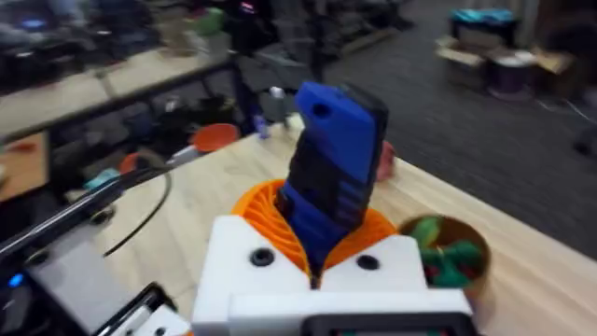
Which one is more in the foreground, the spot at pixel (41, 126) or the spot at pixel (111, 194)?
the spot at pixel (111, 194)
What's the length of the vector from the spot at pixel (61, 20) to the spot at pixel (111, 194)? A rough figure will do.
roughly 4.6 m
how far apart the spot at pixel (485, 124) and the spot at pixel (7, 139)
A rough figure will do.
roughly 3.0 m
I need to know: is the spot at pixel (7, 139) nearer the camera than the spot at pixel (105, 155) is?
yes
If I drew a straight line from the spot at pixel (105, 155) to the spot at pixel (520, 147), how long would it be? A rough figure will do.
roughly 2.8 m
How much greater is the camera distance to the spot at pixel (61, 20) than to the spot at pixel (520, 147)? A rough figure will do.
roughly 1.5 m
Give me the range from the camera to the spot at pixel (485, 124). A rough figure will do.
roughly 2.6 m
